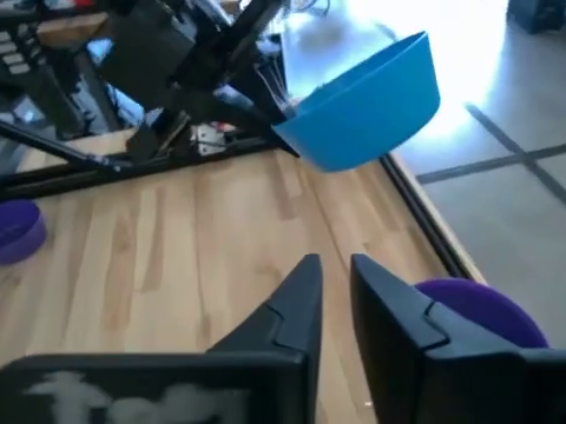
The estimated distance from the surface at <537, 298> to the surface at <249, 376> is 5.4 feet.
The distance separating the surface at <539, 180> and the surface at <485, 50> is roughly 5.0 feet.
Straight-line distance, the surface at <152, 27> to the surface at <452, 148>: 6.8 feet.
